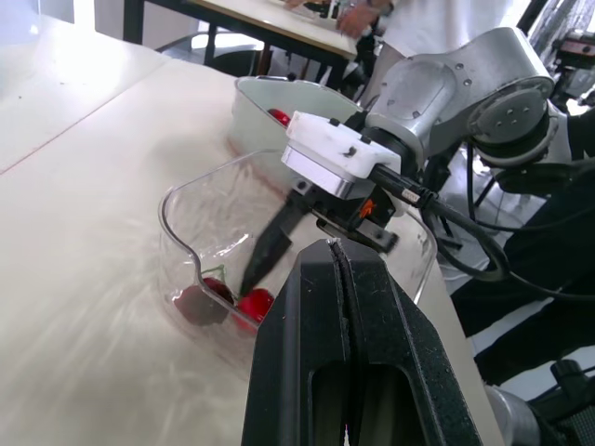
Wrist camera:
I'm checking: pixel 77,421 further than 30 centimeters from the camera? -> No
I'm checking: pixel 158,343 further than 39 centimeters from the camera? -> No
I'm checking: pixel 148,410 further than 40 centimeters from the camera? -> No
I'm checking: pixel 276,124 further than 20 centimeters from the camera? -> Yes
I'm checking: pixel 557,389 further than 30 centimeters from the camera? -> Yes
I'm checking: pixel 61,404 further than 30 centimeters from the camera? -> No
